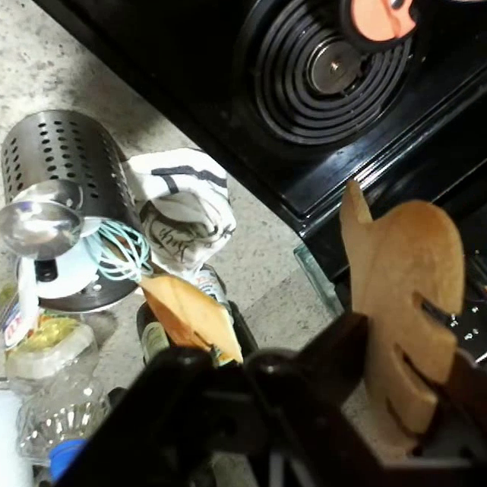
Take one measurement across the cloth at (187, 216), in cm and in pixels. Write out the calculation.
Physical size: about 14.2 cm
Endpoints: (168, 150), (202, 263)
Apparent size = sqrt((202 - 168)^2 + (263 - 150)^2) = 118 px
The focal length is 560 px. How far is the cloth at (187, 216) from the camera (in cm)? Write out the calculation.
Distance from the camera = focal length * physical size / apparent size = 560 * 14.2 / 118 = 67.4 cm
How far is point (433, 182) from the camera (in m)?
0.70
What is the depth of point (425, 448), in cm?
12.4
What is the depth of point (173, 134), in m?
0.64
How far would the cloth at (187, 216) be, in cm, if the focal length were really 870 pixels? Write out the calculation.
Distance from the camera = focal length * physical size / apparent size = 870 * 14.2 / 118 = 104.7 cm
